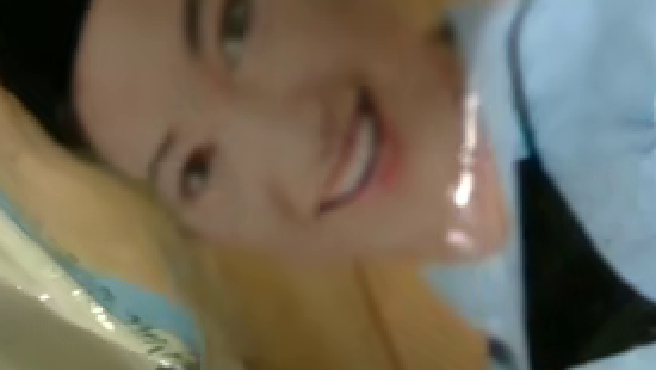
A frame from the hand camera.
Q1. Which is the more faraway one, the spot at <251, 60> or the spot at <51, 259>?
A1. The spot at <51, 259> is further away.

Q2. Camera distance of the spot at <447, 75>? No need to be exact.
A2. I'd estimate 6 centimetres.

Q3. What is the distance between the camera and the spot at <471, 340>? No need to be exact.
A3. I'd estimate 6 centimetres.

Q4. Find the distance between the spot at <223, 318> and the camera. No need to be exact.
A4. 7 centimetres.

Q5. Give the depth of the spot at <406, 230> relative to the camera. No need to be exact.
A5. I'd say 6 centimetres.

